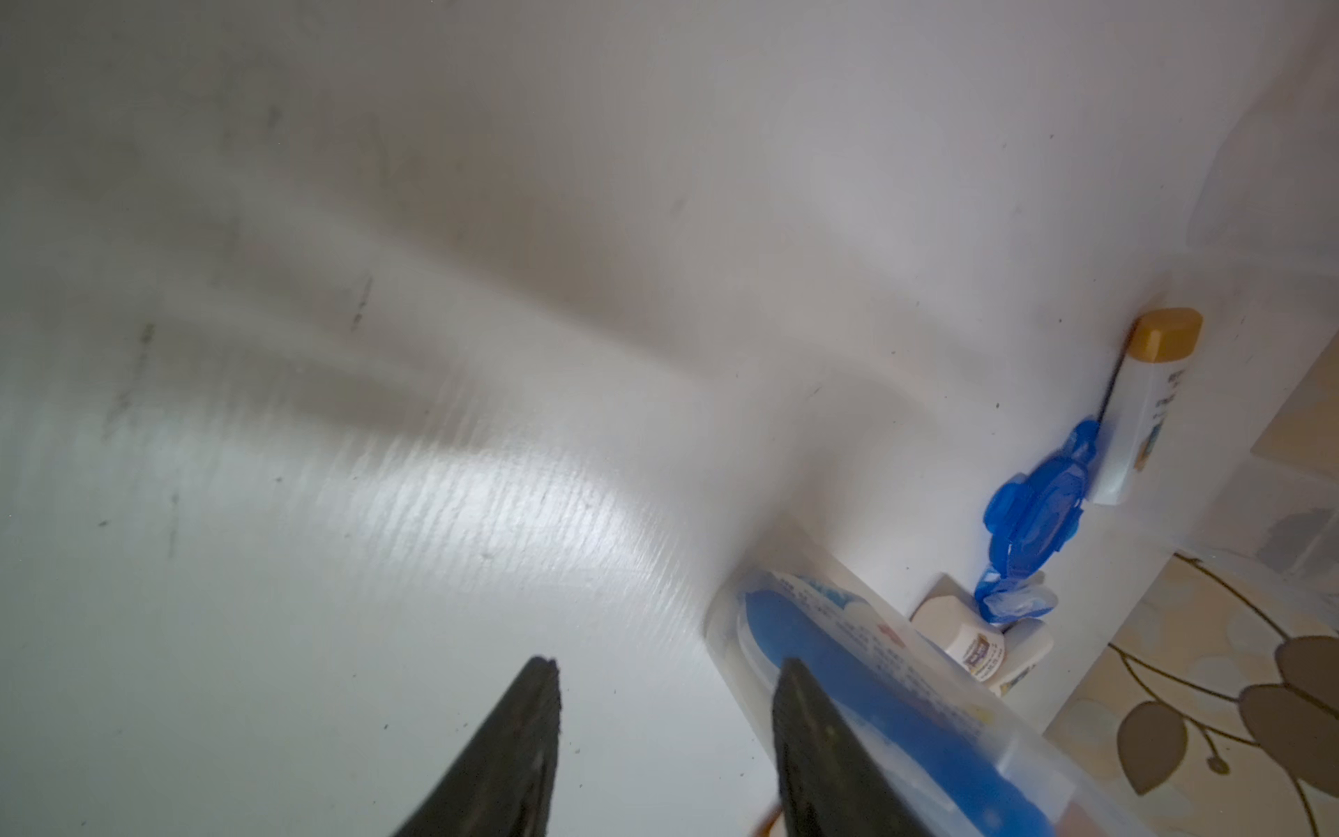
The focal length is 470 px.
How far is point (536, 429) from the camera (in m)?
0.12
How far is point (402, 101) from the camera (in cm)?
8.7
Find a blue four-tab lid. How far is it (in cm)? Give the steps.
Location: (1034, 510)
Endpoints: (989, 557), (1095, 454)
Span in pixels = √((1095 - 989)² + (557 - 454)²) = 148 px
Actual span ≈ 9.7 cm
Depth = focal length × actual span / span in pixels = 470 × 9.7 / 148 = 30.8 cm
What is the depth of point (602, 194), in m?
0.11
